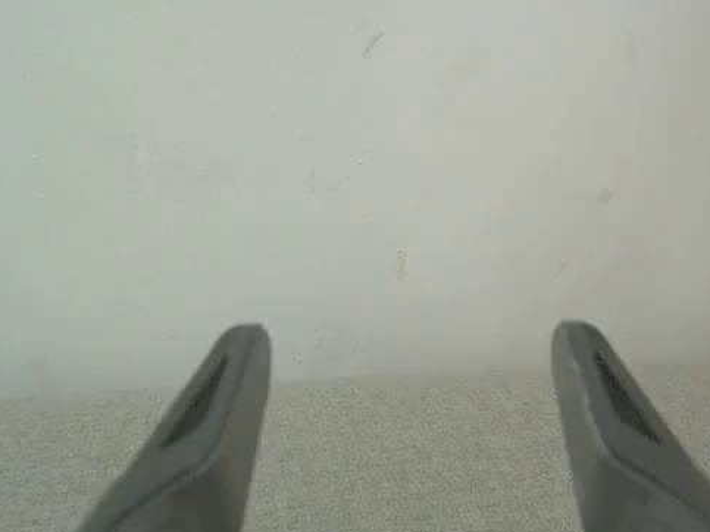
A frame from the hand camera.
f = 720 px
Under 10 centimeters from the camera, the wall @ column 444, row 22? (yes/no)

no

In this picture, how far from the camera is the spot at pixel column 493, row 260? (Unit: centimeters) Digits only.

44.4

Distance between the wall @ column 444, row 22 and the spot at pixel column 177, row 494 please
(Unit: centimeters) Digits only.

33.2

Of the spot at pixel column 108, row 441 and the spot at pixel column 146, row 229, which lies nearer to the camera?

spot at pixel column 108, row 441

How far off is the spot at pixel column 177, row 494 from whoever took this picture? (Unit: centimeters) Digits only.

7.7

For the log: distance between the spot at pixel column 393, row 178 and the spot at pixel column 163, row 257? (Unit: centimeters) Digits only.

13.2

